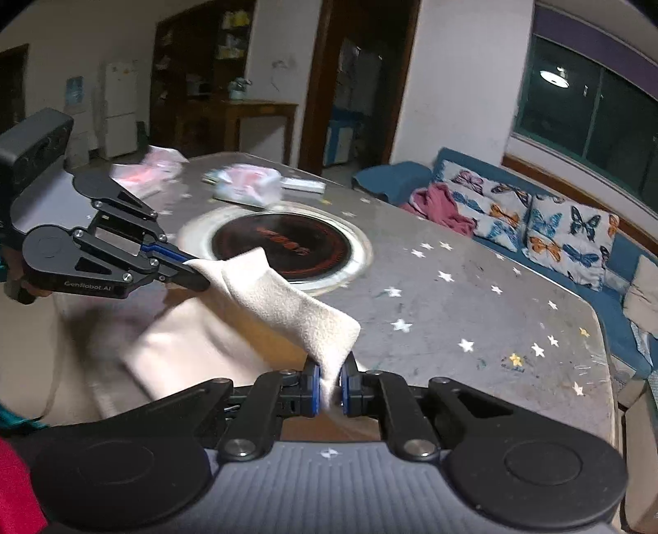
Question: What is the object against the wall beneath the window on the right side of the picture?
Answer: It is a sofa with cushions on it.

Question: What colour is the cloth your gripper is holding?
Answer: The cloth is white or cream.

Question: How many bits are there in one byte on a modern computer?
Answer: There are eight bits in one byte.

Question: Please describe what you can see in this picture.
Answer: Black gripper jaws hold a pale cloth over a grey table with star decorations and a round black hotplate, with a blue sofa and butterfly-patterned cushions by a dark window behind it.

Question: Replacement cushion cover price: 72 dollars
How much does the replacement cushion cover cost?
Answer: It costs 72 dollars.

Question: the depth at the spot at (447, 247) (mm)? Answer in a sentence.
Answer: Seen from the camera, the spot at (447, 247) lies at a depth of 575 mm.

